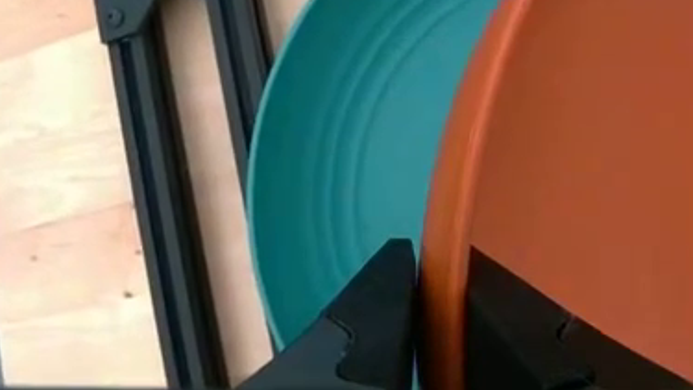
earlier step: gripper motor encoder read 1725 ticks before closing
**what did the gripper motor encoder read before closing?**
it read 1725 ticks.

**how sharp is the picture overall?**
a bit soft and blurry

**Straight-line distance, the teal plate near (346,109) to point (241,87)?**
5 cm.

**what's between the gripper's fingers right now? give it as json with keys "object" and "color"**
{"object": "rim of a dish", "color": "orange"}

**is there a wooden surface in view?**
yes, there is

**What's nearer the camera in this picture, the black frame rail near (152,109) or point (28,109)?**
The black frame rail near (152,109).

**Which has more distance from the camera: point (339,13) or point (85,150)?**
Point (85,150).

